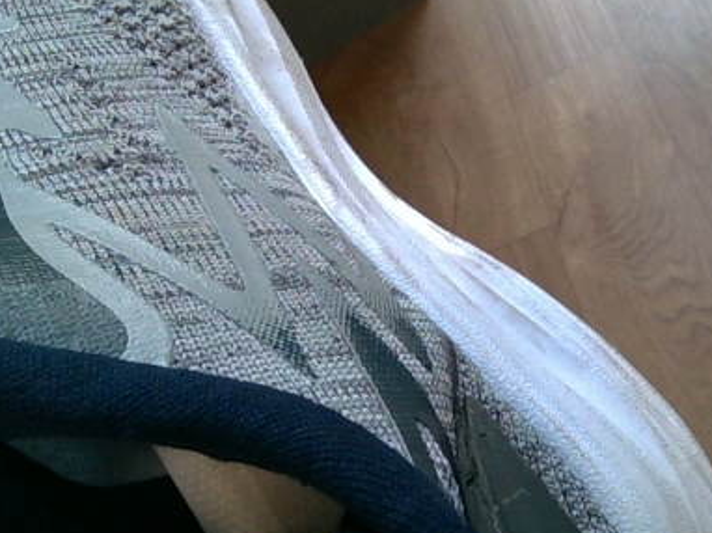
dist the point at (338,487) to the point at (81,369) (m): 0.026
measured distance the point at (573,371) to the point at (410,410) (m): 0.050
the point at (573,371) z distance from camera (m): 0.124
